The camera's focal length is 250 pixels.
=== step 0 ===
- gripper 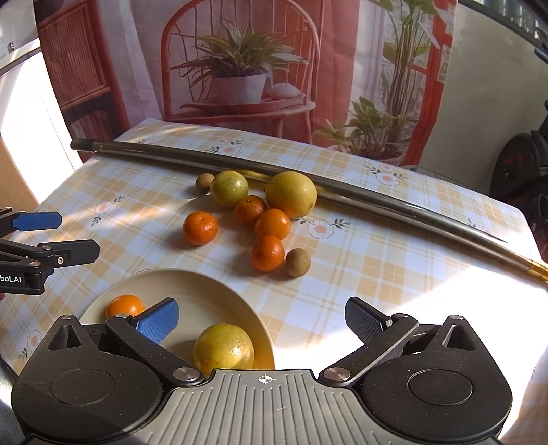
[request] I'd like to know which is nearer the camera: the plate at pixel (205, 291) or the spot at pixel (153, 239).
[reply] The plate at pixel (205, 291).
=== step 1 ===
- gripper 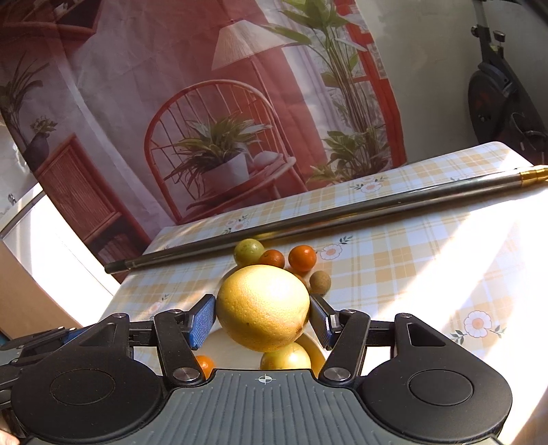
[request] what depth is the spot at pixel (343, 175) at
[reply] 882 mm.
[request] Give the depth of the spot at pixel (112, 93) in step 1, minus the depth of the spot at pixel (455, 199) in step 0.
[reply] 203 mm.
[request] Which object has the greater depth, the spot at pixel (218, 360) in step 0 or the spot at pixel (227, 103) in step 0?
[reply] The spot at pixel (227, 103) in step 0.
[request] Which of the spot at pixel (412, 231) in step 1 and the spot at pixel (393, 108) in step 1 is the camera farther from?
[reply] The spot at pixel (393, 108) in step 1.
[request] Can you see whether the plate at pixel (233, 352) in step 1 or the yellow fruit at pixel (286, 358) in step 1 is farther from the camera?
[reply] The plate.
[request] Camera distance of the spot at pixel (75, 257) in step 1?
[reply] 1087 mm.
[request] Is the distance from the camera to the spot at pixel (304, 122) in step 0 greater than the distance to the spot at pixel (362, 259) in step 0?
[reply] Yes.
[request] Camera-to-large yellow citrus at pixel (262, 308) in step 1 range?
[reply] 121 mm.
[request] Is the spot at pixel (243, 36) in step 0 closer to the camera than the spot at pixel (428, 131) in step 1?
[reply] Yes.
